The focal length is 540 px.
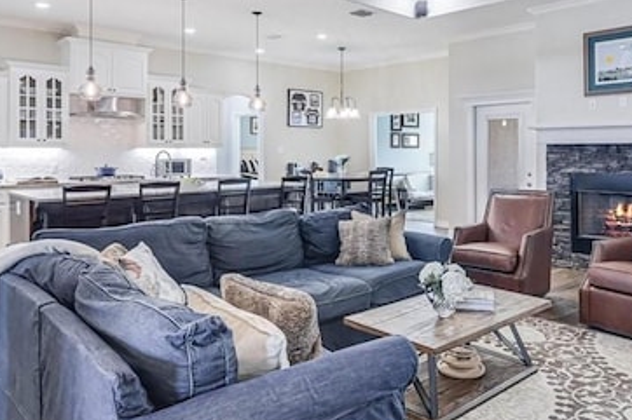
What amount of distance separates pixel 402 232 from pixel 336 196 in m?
2.96

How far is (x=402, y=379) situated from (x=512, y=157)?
235 inches

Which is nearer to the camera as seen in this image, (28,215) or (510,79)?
(28,215)

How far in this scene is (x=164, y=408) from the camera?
5.16ft

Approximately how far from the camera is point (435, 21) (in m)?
6.42

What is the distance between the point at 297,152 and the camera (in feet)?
32.9

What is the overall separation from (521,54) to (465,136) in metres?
1.41

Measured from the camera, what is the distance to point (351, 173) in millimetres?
10290

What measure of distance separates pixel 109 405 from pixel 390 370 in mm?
885

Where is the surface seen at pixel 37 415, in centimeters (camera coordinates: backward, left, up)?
(-220, 103, -75)

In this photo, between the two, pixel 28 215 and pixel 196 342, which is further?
pixel 28 215

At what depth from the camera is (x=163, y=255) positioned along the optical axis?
346 cm

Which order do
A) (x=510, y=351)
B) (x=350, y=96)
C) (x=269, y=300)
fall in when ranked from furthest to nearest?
1. (x=350, y=96)
2. (x=510, y=351)
3. (x=269, y=300)

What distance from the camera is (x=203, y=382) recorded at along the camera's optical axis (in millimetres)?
1607

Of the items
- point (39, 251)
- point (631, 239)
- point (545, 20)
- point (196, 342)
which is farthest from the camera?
point (545, 20)

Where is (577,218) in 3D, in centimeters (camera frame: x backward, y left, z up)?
(-596, -292, -9)

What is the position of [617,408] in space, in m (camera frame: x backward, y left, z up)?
(-2.86, -1.57, -1.02)

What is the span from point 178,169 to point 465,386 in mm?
6324

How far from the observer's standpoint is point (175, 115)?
8365 millimetres

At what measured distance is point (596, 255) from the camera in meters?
4.11

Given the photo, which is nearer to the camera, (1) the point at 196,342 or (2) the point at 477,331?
(1) the point at 196,342

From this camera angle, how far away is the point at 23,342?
2.33m

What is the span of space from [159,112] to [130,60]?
0.92 metres
